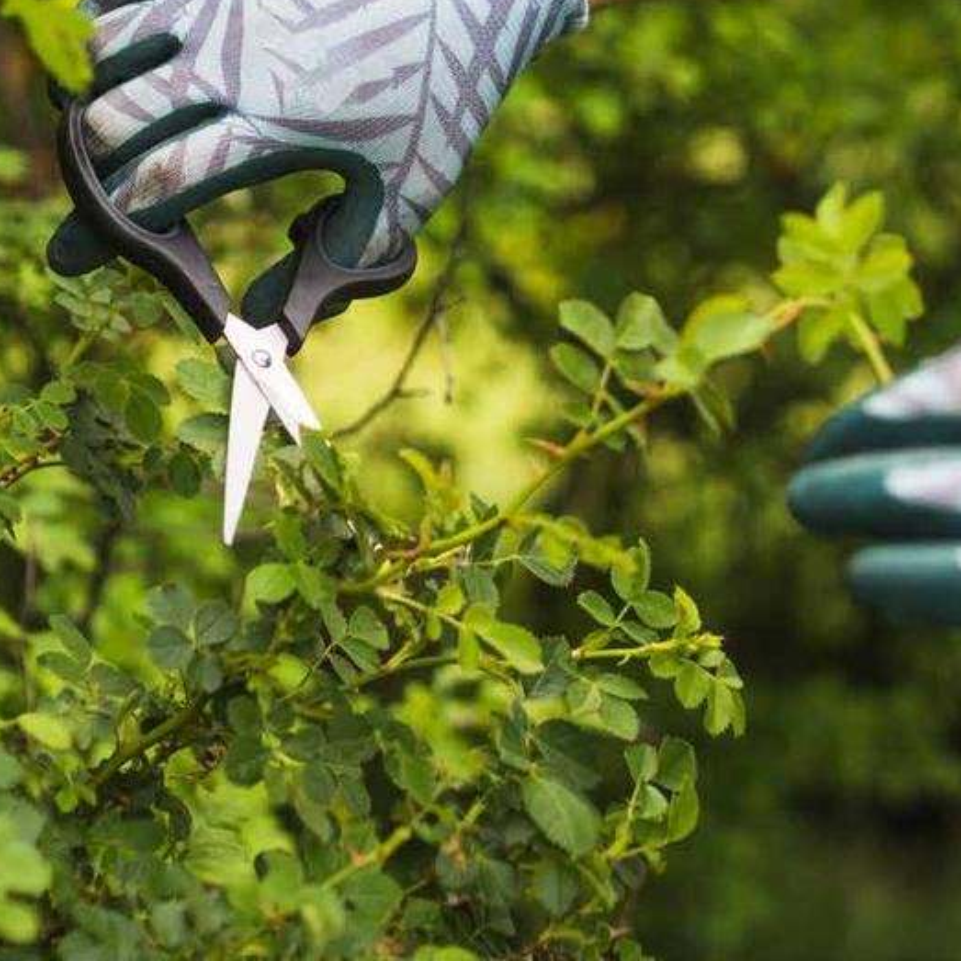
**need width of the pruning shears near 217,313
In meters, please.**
To fit around the pruning shears near 217,313, the fingers should spread 0.07 metres.

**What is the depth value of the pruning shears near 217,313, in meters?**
The distance from the camera to the pruning shears near 217,313 is 1.36 metres.

